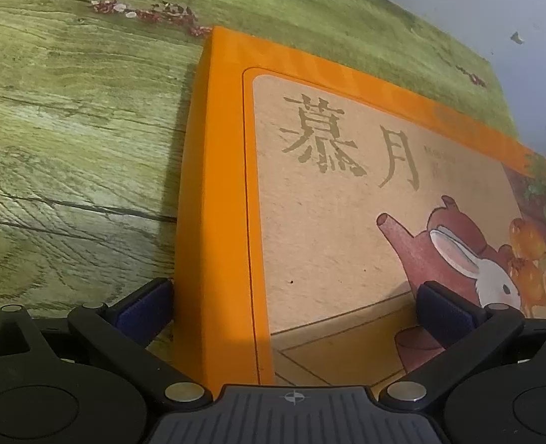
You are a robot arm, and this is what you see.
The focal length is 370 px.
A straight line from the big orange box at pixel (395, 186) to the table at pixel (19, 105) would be 8.6 in long.
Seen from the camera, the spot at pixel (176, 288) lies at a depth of 5.6 in.
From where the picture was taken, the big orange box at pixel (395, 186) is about 7.0 in away.
